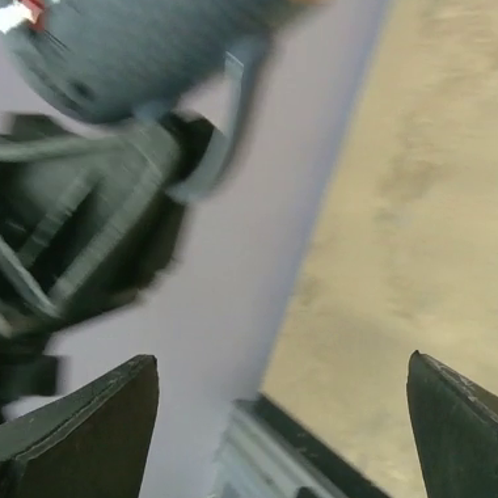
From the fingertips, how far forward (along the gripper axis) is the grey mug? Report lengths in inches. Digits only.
2.9

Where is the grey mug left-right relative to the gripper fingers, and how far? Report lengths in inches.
left: 2.0

